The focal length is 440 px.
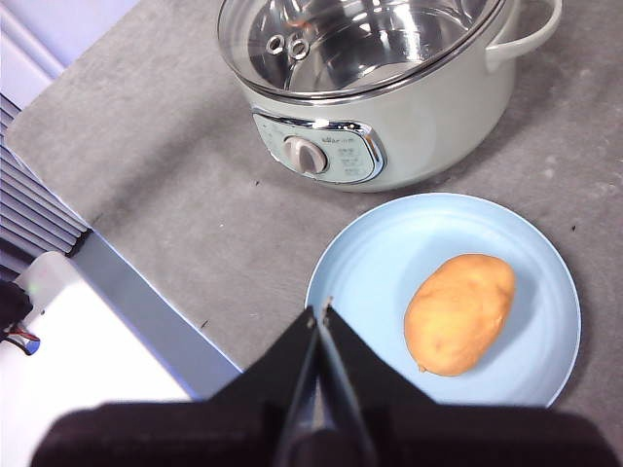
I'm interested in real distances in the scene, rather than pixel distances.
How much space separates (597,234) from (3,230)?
61.87 inches

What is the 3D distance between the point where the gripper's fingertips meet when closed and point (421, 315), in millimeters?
183

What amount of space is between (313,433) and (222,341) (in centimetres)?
34.2

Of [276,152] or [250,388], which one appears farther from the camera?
[276,152]

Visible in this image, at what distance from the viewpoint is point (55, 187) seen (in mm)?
577

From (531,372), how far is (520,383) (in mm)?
12

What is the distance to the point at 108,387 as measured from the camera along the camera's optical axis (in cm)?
41.8

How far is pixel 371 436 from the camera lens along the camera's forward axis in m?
0.07

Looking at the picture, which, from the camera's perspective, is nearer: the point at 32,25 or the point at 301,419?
the point at 301,419

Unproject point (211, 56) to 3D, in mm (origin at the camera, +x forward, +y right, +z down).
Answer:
(612, -149, -244)

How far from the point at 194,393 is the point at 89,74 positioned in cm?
54.7

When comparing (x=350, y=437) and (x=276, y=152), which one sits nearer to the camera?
(x=350, y=437)

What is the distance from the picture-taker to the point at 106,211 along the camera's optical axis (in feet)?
1.73

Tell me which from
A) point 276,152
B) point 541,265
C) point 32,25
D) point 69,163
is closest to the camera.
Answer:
point 541,265

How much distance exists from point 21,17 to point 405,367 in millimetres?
1384

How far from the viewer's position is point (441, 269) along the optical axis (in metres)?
0.31

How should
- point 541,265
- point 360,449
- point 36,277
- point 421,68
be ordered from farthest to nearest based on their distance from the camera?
point 36,277 → point 541,265 → point 421,68 → point 360,449

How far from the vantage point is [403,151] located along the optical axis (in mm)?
348

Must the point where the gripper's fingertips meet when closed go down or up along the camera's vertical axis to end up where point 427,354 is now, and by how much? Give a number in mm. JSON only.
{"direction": "down", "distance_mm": 57}

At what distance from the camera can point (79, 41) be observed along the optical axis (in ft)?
4.26

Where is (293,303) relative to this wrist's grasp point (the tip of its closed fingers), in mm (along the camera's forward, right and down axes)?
(261, -23, 38)

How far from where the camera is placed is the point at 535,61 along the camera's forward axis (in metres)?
0.44

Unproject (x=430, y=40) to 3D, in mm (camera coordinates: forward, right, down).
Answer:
(447, 113, -195)

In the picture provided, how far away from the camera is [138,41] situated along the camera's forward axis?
0.69 m

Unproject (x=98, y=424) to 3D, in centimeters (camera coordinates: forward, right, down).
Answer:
(5.4, -2.7, 2.4)

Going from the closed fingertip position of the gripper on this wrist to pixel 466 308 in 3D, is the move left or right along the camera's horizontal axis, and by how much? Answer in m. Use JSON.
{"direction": "right", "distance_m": 0.096}

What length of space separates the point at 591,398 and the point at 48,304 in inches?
20.51
